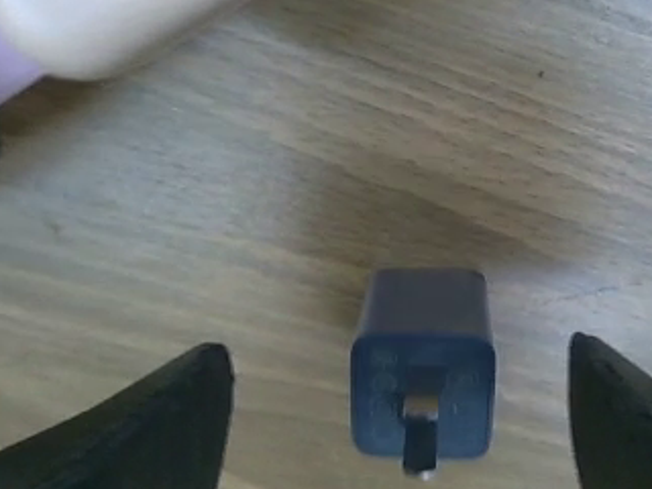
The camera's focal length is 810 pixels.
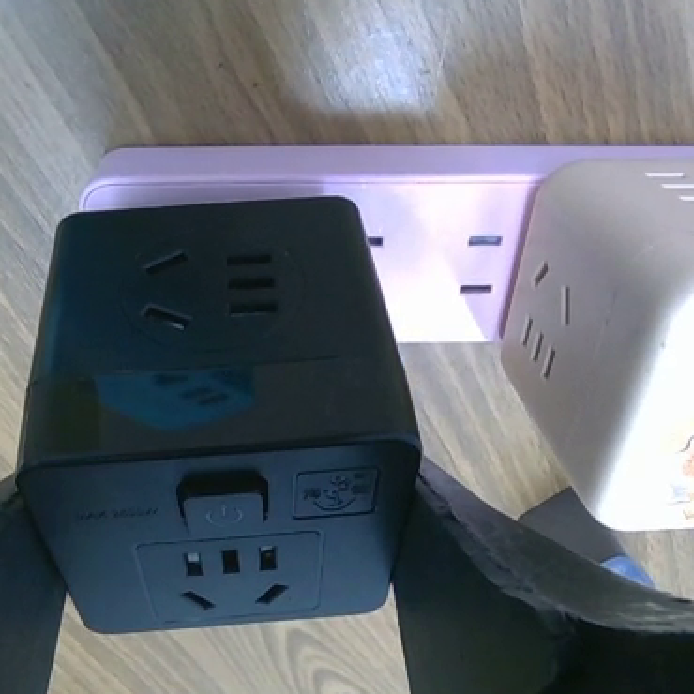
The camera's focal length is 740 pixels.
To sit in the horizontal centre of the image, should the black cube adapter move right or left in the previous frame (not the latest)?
left
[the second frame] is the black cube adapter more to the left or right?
left
